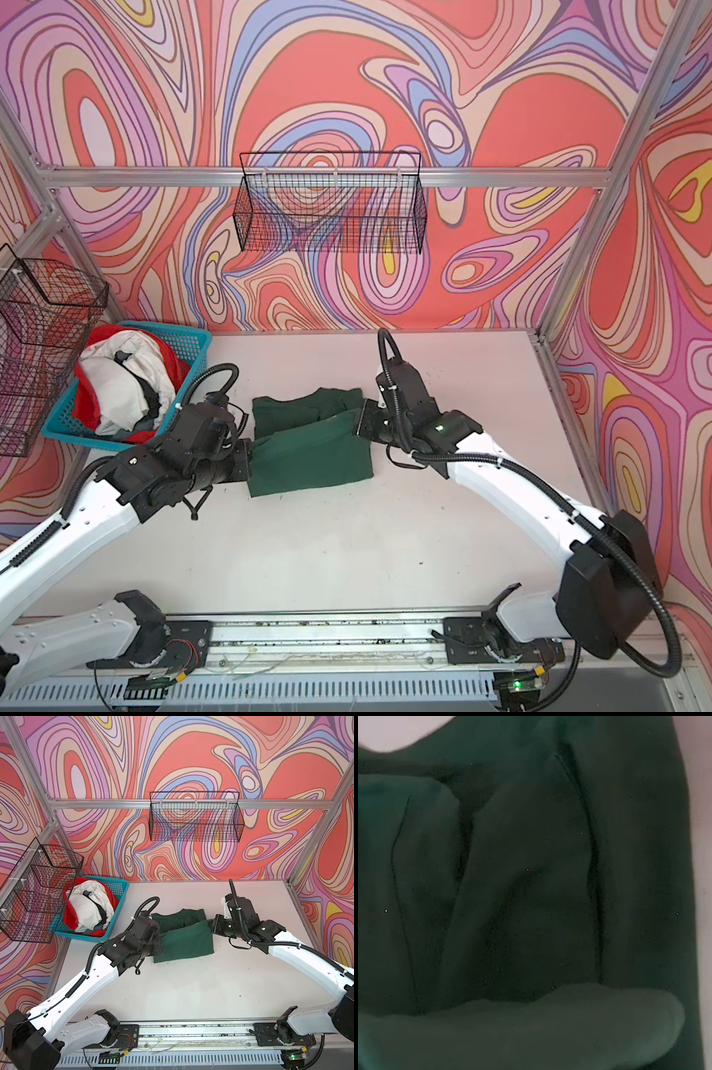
**Question:** Which one is more distant from the lens: the point at column 387, row 793 or the point at column 643, row 834?
**Answer:** the point at column 387, row 793

**Question:** Which one is more distant from the lens: the point at column 634, row 955 or the point at column 430, row 862?
**Answer:** the point at column 430, row 862

**Question:** Depth to the point at column 480, row 916, please. No need to be exact. Say it as you would aloud.
**Answer:** two hundred eighty-six millimetres

